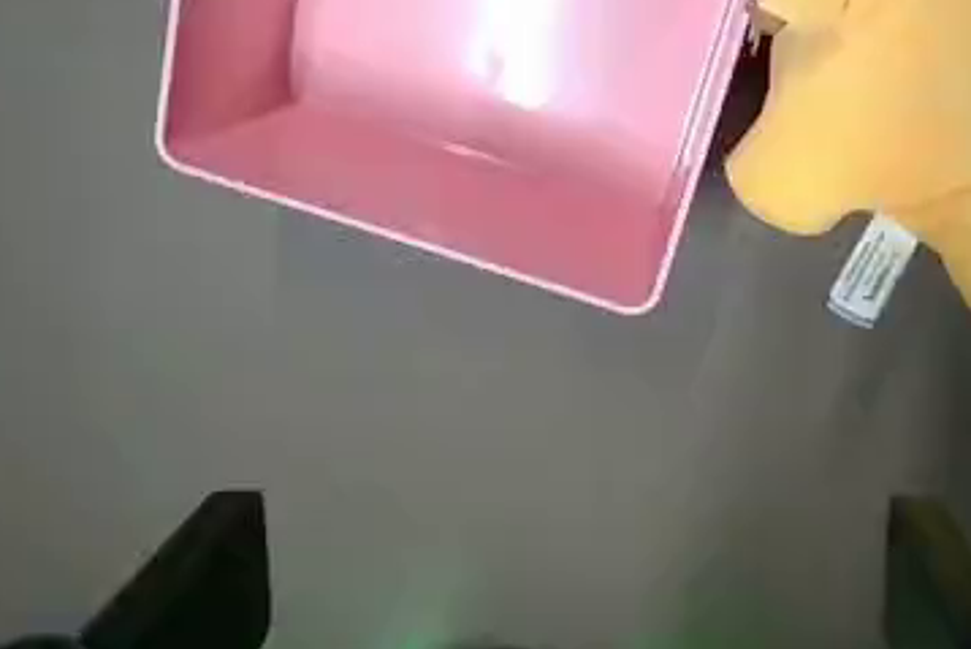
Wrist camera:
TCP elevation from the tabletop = 39 cm
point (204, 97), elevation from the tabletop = 7 cm
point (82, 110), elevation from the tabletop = 0 cm
